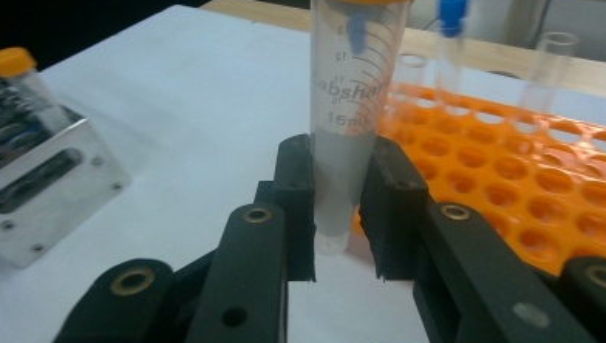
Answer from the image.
distance the metal rack located at (37, 173) to the tube located at (348, 121)	28 centimeters
depth to the tube located at (348, 121)	7 centimeters
the metal rack located at (37, 173) camera depth	25 centimeters
the spot at (399, 309) depth estimate	20 centimeters
measured distance the spot at (415, 155) to the spot at (99, 244)	24 centimeters
the spot at (99, 244)/the spot at (370, 3) farther from lens	The spot at (99, 244)
the spot at (558, 252) depth estimate	16 centimeters
